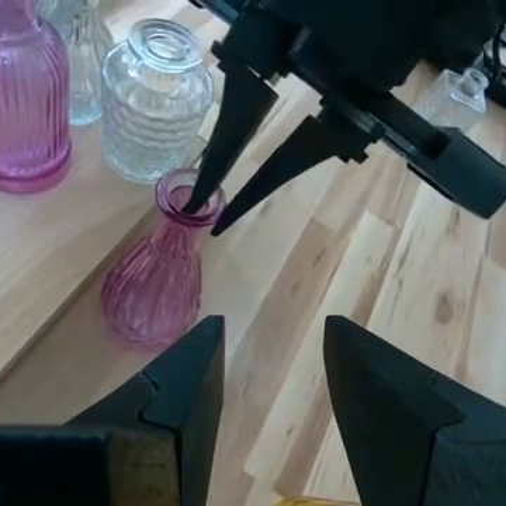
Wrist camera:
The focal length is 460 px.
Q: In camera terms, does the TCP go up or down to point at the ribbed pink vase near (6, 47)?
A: up
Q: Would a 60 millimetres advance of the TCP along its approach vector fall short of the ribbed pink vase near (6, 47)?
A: yes
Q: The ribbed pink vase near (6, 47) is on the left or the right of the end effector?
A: left
